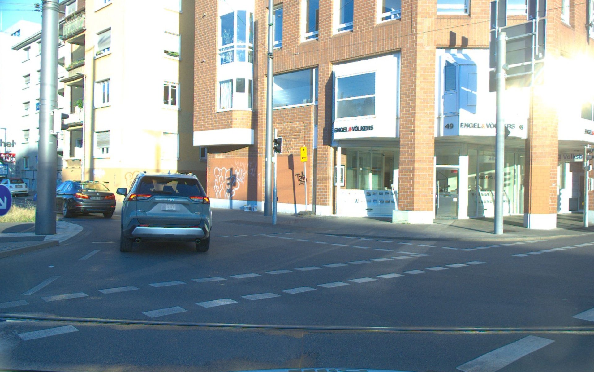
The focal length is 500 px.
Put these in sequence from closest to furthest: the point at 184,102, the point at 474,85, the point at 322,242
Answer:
the point at 322,242 < the point at 474,85 < the point at 184,102

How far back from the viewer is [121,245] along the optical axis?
11.5 metres

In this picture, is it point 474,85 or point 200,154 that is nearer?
point 474,85

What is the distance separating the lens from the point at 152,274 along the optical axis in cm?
789

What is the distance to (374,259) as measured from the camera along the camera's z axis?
10.3 meters

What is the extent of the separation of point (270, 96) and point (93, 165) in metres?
18.8

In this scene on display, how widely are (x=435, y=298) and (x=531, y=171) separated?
47.5ft

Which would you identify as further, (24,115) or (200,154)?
(24,115)

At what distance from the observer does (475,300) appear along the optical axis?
6584mm

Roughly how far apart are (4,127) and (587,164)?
63.3m

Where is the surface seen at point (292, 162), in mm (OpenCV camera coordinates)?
(-461, -926, 23775)

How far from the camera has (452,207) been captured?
24868mm

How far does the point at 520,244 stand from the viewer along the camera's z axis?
13511 millimetres

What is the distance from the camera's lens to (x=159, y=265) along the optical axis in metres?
8.79

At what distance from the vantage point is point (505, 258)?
1077 centimetres

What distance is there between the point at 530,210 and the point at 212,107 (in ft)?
53.1

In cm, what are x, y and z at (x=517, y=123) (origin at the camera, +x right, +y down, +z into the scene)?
(800, -210, 1855)

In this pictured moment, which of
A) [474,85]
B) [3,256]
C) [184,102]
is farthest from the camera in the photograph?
[184,102]

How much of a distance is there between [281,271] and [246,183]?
17911mm

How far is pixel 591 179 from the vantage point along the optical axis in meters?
20.7

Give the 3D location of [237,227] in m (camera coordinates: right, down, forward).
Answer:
(-2.27, 1.48, 17.64)

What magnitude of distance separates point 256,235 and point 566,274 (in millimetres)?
8645

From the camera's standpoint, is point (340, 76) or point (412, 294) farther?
point (340, 76)
